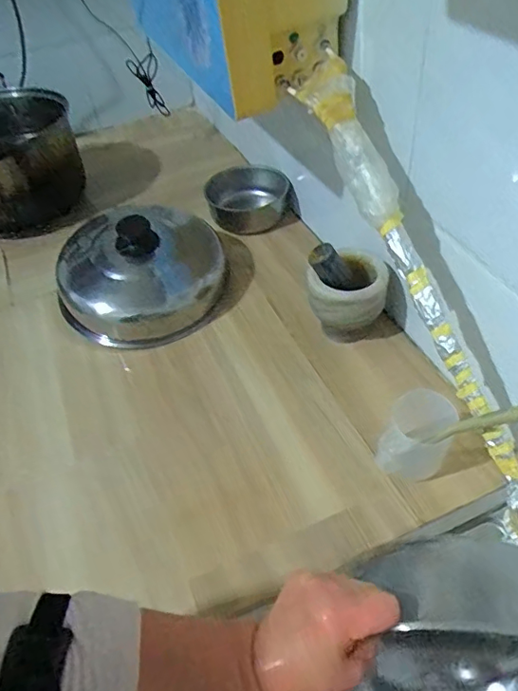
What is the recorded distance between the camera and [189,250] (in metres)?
0.834

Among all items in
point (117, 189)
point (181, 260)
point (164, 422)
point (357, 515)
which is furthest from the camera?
point (117, 189)

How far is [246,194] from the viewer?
39.73 inches

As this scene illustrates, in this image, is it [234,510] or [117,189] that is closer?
[234,510]

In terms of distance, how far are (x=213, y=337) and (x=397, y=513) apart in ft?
1.172

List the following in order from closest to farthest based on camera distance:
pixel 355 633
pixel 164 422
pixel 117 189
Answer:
pixel 355 633, pixel 164 422, pixel 117 189

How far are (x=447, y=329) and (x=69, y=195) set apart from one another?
2.289 ft

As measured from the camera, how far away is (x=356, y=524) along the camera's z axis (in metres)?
0.572

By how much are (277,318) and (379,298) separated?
0.148 m

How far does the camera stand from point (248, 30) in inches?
21.15

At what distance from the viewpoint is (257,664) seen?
335 mm

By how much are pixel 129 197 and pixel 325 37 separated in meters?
0.574

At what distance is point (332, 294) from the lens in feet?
2.229

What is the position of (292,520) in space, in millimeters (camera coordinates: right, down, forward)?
(37, 193, 586)

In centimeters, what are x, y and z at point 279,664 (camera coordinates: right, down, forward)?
(1.3, 20.0, 33.3)

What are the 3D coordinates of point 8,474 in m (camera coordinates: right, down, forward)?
(-0.339, 0.174, 0.716)

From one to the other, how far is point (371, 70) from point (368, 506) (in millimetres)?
501

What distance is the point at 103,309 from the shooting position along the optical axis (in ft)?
2.486

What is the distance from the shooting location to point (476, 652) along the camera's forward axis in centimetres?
48.4

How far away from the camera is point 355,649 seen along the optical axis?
331 millimetres

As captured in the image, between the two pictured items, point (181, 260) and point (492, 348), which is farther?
point (181, 260)

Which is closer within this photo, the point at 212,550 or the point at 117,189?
the point at 212,550

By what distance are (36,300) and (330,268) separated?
506mm
